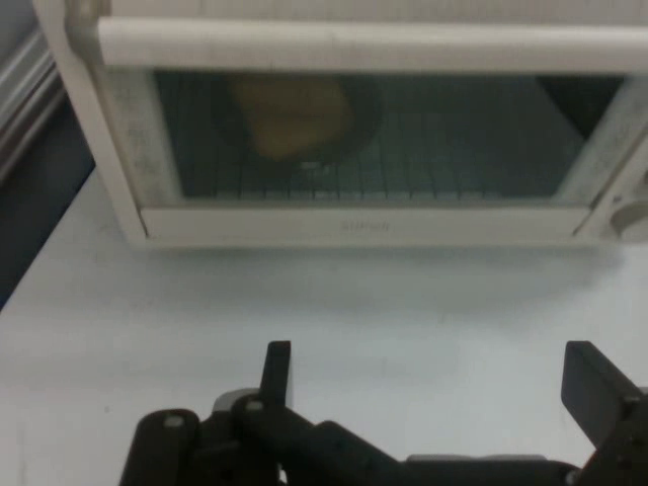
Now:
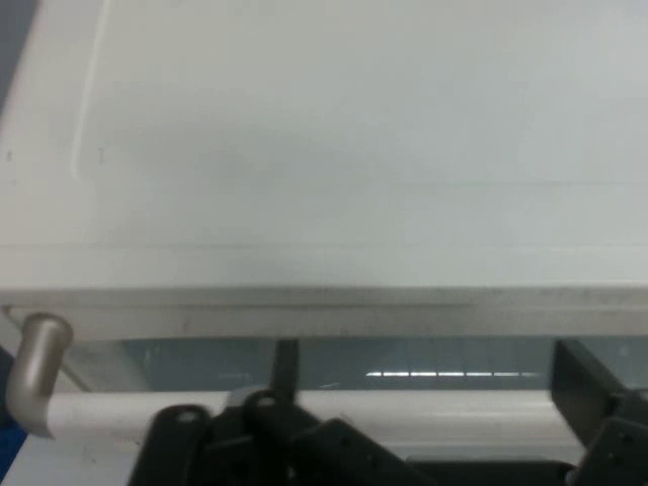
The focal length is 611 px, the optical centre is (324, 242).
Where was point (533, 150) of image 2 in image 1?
out of view
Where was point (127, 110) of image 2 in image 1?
out of view
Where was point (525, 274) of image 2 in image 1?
out of view
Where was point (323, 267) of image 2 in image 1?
out of view
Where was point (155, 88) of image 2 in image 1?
out of view
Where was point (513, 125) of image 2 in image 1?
out of view
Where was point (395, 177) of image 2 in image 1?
out of view
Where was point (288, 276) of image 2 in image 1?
out of view
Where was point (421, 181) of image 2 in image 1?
out of view
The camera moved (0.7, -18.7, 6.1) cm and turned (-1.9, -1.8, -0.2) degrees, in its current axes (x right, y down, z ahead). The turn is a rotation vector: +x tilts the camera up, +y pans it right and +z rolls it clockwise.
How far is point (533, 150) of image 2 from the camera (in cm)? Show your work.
Match in image 1: out of view, so can't triangulate
Depth by eye ≈ 31.5 cm
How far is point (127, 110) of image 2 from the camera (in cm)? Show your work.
Match in image 1: out of view, so can't triangulate
Depth by eye ≈ 32.2 cm
